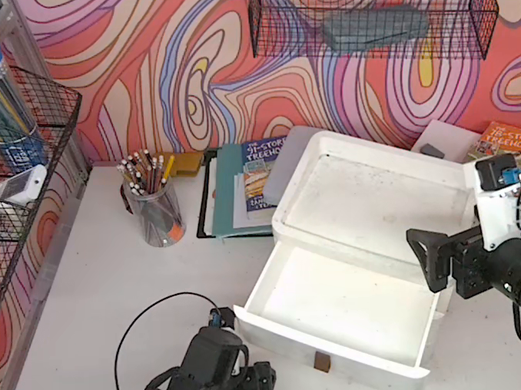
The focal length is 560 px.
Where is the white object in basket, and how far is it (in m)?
(15, 190), 0.741 m
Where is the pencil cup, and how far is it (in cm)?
(145, 175), 100.3 cm
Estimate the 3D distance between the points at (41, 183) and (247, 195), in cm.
42.7
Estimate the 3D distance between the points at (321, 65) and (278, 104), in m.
0.12
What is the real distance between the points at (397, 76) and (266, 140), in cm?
30.7
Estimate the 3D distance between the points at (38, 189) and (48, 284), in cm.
35.6
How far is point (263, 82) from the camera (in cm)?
111.2
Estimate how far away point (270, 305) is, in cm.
82.4
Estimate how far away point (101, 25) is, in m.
1.01
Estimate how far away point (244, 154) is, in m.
1.18
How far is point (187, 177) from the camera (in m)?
1.20
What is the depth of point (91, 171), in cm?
122.4
